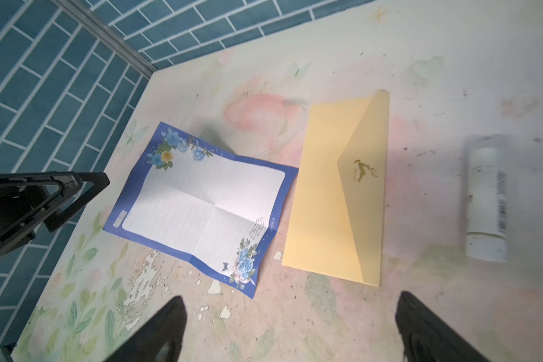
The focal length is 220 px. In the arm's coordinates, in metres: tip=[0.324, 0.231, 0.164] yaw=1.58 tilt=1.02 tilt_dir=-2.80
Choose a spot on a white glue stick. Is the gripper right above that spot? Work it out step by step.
White glue stick: at (485, 246)
Going straight down, the gripper lands at: (360, 301)
Error right in the image ≈ 0.106 m
Error up in the image ≈ 0.036 m
Image right, in the arm's axes = (cos(yaw), sin(yaw)) = (cos(1.58), sin(1.58)) = (-0.009, 1.000)
Image up, in the arm's axes = (-sin(yaw), cos(yaw)) = (-1.000, -0.009)
Move = error right * image right + error up * image up = 0.106 * (-0.009, 1.000) + 0.036 * (-1.000, -0.009) = (-0.037, 0.106) m
Goal = tip + move = (0.324, 0.231) + (-0.037, 0.106) = (0.287, 0.337) m
Distance to move = sqrt((-0.037)^2 + 0.106^2) = 0.112 m
Lined up (within 0.02 m)? 0.112 >= 0.02, so no
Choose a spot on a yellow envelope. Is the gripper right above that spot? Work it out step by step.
Yellow envelope: at (336, 221)
Going straight down, the gripper lands at: (360, 301)
Error right in the image ≈ -0.015 m
Error up in the image ≈ 0.077 m
Image right, in the arm's axes = (cos(yaw), sin(yaw)) = (cos(1.58), sin(1.58)) = (-0.009, 1.000)
Image up, in the arm's axes = (-sin(yaw), cos(yaw)) = (-1.000, -0.009)
Move = error right * image right + error up * image up = -0.015 * (-0.009, 1.000) + 0.077 * (-1.000, -0.009) = (-0.077, -0.016) m
Goal = tip + move = (0.324, 0.231) + (-0.077, -0.016) = (0.247, 0.215) m
Distance to move = sqrt((-0.077)^2 + (-0.016)^2) = 0.079 m
Lined up (within 0.02 m)? 0.079 >= 0.02, so no
